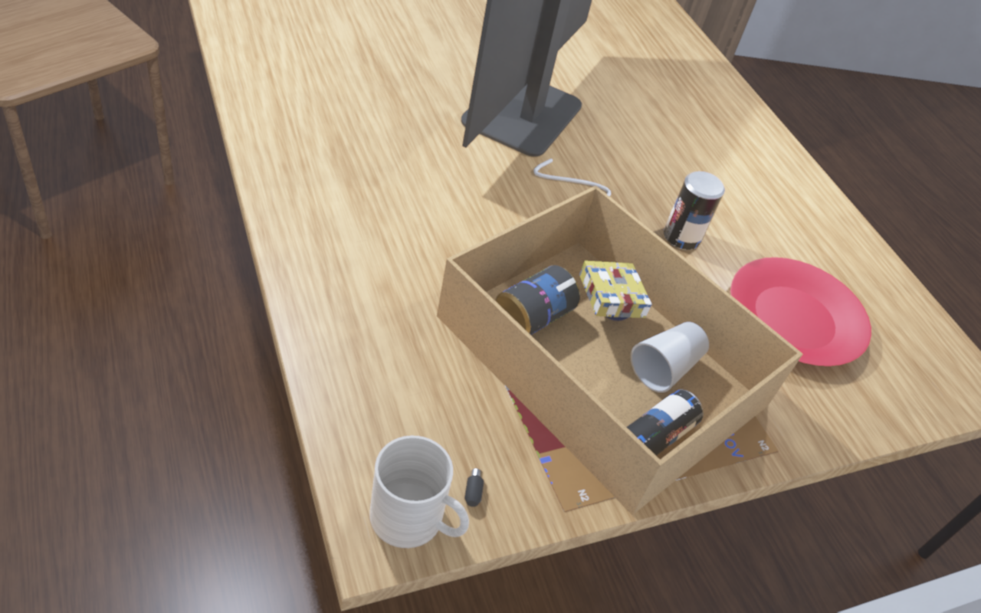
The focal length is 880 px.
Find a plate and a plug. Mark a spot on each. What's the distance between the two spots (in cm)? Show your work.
Plate: at (805, 309), depth ~ 142.5 cm
Plug: at (474, 487), depth ~ 108.8 cm
Difference in the image plane ~ 57.1 cm
Depth difference = 142.5 - 108.8 = 33.7 cm
Distance = sqrt(difference in the image plane**2 + depth difference**2) = sqrt(57.1**2 + 33.7**2) = 66.3 cm
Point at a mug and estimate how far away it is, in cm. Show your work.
Pixel: (413, 480)
Opposite edges: (399, 437), (425, 542)
Size in pixels = sqrt((425 - 399)**2 + (542 - 437)**2) = 108 px
Actual size ~ 12.8 cm
Depth = focal length * actual size / size in pixels = 880 * 12.8 / 108 = 104.3 cm
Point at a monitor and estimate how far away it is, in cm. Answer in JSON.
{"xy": [516, 63], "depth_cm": 148.3}
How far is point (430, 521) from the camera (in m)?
1.012
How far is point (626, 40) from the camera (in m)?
1.910
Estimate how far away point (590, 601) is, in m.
1.956
